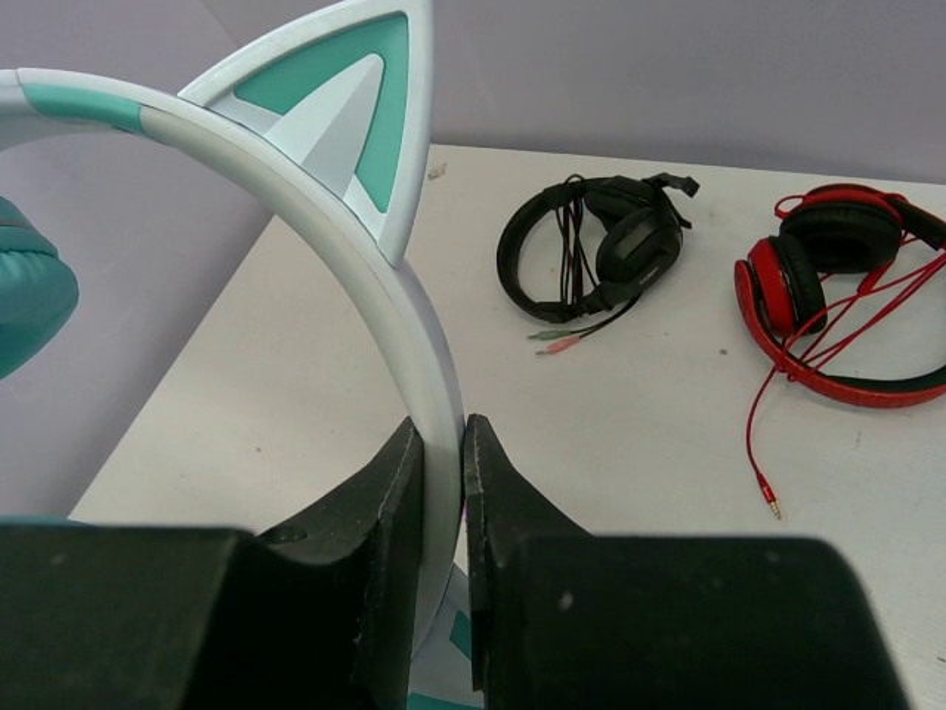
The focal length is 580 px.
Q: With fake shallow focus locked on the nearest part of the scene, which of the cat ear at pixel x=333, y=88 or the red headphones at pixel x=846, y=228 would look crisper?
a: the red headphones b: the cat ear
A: b
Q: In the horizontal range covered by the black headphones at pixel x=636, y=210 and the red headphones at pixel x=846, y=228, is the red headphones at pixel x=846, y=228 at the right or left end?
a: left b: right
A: b
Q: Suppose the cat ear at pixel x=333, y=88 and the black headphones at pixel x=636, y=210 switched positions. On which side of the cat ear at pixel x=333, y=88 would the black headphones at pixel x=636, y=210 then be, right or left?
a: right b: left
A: b
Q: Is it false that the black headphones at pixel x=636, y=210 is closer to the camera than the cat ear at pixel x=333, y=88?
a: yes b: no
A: a
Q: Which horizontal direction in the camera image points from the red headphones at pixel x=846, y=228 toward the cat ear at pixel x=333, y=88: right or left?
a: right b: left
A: b
